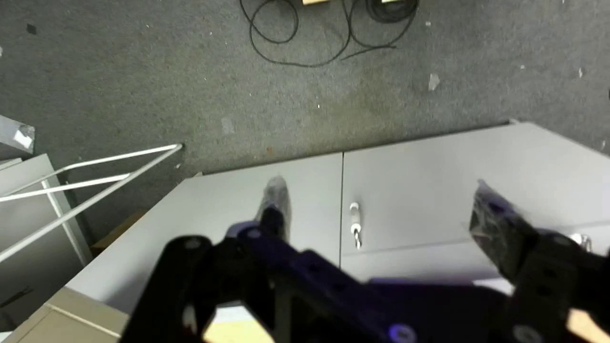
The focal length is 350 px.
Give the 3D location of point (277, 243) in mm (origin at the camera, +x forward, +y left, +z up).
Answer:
(112, 10, -23)

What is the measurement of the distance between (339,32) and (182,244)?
1137 mm

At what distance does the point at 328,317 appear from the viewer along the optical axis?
0.078m

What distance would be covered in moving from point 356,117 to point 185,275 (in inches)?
45.45

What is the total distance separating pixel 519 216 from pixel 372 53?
1088mm

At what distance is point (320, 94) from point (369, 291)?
1.155 m

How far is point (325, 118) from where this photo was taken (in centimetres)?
122.4

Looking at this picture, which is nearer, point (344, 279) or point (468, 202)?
point (344, 279)

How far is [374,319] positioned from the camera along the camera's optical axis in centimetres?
7.2

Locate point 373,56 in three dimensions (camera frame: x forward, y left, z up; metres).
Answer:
(1.140, -0.215, 0.376)

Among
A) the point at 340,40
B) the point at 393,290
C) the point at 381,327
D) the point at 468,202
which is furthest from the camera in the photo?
the point at 340,40

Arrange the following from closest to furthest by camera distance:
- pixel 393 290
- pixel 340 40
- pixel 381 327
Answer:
pixel 381 327, pixel 393 290, pixel 340 40

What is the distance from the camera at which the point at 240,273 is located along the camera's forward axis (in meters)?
0.113

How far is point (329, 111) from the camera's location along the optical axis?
3.985ft

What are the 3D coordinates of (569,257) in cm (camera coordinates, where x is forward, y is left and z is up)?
(10.6, -7.9, -2.6)

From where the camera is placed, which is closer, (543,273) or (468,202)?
(543,273)

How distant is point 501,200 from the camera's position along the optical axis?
145 mm

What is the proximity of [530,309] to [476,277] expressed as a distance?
1.511 feet

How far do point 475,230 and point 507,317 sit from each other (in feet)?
0.305

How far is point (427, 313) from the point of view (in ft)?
0.277

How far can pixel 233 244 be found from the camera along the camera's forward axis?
0.115 meters

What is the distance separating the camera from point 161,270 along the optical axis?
0.314ft

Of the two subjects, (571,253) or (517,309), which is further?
(571,253)
